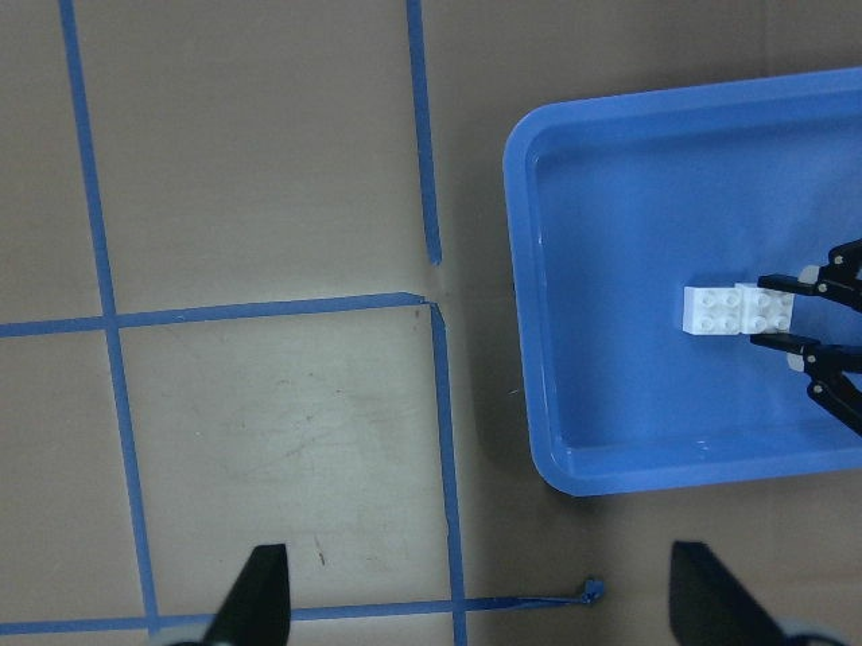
Q1. Compute the distance along the gripper's forward axis from the finger tips to the tray at (566, 403). Measure in inches.
A1. 11.6 inches

Q2. can u tell if the tray at (566, 403) is left or right of gripper
A2. right

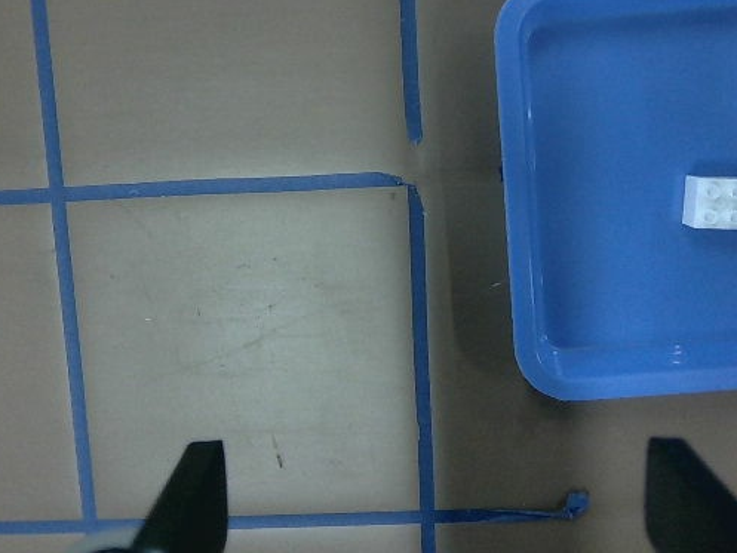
Q3. Compute the distance along the gripper's forward axis from the finger tips to the shallow glossy blue plastic tray at (605, 108). Measure in inches.
A3. 11.6 inches

Q4. can u tell if the shallow glossy blue plastic tray at (605, 108) is left or right of gripper
A4. right

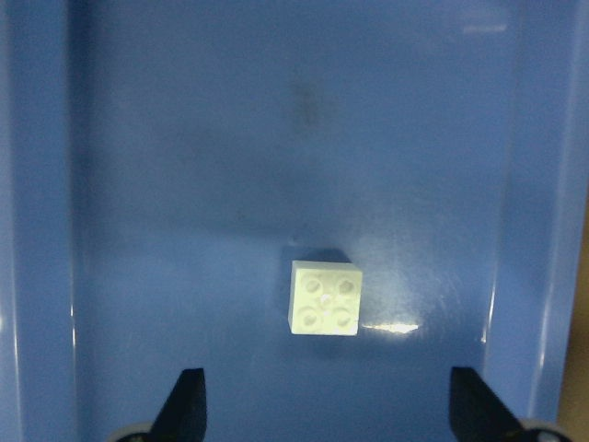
Q5. Compute the distance along the gripper's forward axis from the finger tips to the tray at (185, 138). Measure in inches.
A5. 3.3 inches

Q6. can u tell if the tray at (185, 138) is left or right of gripper
A6. left

